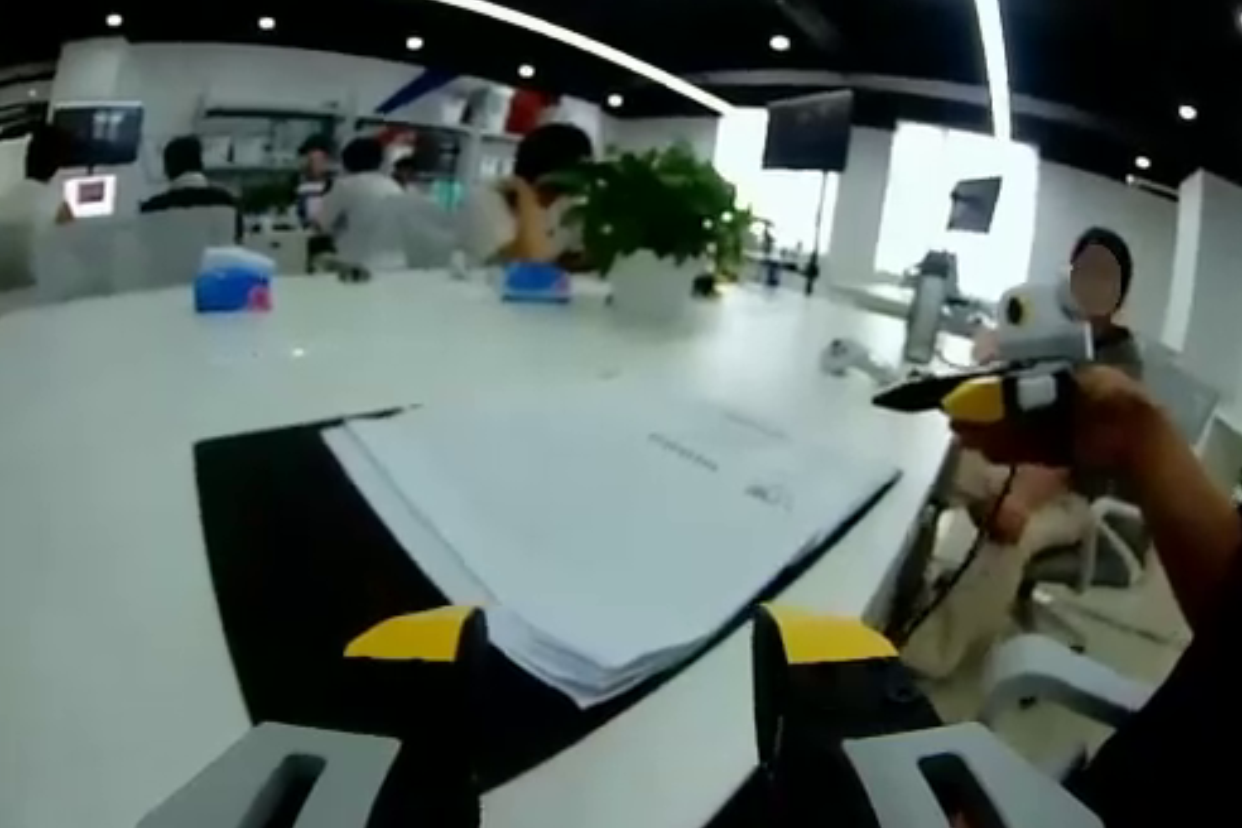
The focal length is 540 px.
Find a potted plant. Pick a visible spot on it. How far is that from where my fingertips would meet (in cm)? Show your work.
Where the fingertips would meet: pixel (599, 594), depth ≈ 12.4 cm
Potted plant: pixel (662, 220), depth ≈ 81.8 cm
Forward = object depth - fingertip depth = 81.8 - 12.4 = 69.4 cm
Right of the fingertips ≈ 8.7 cm
Down from the fingertips ≈ -31.7 cm
Distance = √(forward² + right² + down²) = √(69.4² + 8.7² + (-31.7)²) = 76.8 cm
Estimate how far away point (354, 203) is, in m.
2.312
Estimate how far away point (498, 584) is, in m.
0.237
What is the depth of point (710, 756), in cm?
15.9
